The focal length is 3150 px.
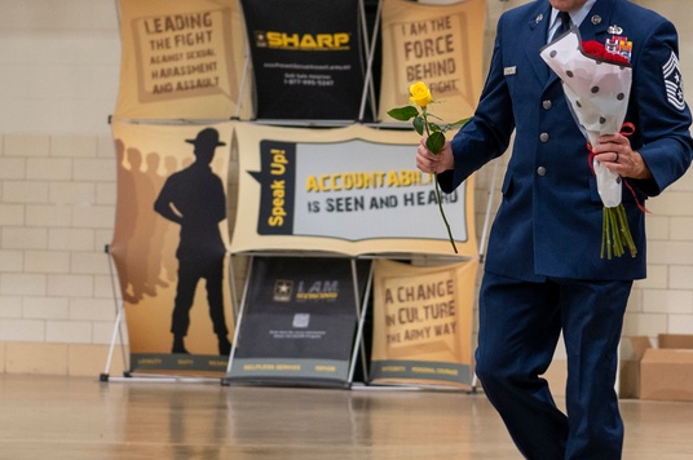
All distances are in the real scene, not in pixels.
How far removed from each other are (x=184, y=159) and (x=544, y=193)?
1116 cm

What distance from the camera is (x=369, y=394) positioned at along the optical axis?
58.4 feet

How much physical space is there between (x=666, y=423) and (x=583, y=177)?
8090 millimetres

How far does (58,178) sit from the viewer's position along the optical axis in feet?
63.9

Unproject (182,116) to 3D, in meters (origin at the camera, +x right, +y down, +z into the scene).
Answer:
(-0.98, -0.68, 18.91)

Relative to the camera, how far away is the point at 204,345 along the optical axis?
18.8 meters

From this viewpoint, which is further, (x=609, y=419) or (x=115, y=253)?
(x=115, y=253)

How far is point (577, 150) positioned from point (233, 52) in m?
11.3

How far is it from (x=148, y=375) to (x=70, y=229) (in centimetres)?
125

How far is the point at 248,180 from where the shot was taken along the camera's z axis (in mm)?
18616

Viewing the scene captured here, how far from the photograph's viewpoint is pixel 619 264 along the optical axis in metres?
7.65

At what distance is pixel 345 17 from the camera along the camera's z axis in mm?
18435

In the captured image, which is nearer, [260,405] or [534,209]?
[534,209]

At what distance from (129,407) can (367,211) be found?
2774 mm

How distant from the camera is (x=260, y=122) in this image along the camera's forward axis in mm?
18675

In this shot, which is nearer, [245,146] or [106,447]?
[106,447]

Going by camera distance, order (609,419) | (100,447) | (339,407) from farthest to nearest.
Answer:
1. (339,407)
2. (100,447)
3. (609,419)

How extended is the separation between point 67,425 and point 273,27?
4.67 meters

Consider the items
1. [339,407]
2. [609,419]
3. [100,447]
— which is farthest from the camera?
[339,407]

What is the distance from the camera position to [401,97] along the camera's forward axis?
18473 mm

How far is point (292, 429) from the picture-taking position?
14.5 metres

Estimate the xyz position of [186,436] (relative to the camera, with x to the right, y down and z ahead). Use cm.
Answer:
(-70, 91, 1386)

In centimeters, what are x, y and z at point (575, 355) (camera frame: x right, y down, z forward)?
(56, 31, 770)
